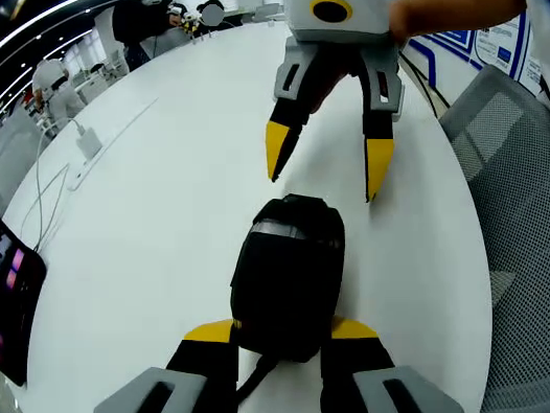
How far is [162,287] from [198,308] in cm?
4.0

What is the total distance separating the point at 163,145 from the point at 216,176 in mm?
127

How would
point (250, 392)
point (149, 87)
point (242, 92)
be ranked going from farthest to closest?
1. point (149, 87)
2. point (242, 92)
3. point (250, 392)

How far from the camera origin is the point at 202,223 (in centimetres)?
19.6

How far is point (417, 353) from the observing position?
107 mm

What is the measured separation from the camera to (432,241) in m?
0.160

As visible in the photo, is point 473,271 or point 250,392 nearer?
point 250,392

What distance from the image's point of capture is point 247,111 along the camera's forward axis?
12.32 inches

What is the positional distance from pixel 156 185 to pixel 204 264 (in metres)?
0.127

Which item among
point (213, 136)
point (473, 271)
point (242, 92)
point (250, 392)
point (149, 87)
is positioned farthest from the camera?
point (149, 87)

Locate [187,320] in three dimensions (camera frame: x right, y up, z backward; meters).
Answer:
(-0.068, -0.085, -0.143)

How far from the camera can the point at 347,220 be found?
0.600ft

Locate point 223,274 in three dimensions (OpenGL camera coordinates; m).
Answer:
(-0.041, -0.053, -0.164)

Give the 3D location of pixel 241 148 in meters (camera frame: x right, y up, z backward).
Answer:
(-0.041, 0.069, -0.255)

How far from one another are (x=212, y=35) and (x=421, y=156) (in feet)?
4.909

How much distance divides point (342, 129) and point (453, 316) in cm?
24.6

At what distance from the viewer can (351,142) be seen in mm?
246

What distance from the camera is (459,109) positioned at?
0.236 m

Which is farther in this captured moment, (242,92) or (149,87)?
(149,87)

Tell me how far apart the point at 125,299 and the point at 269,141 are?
0.622ft

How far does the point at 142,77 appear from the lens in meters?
0.629

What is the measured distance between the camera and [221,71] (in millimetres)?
469

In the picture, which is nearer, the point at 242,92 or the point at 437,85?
the point at 242,92
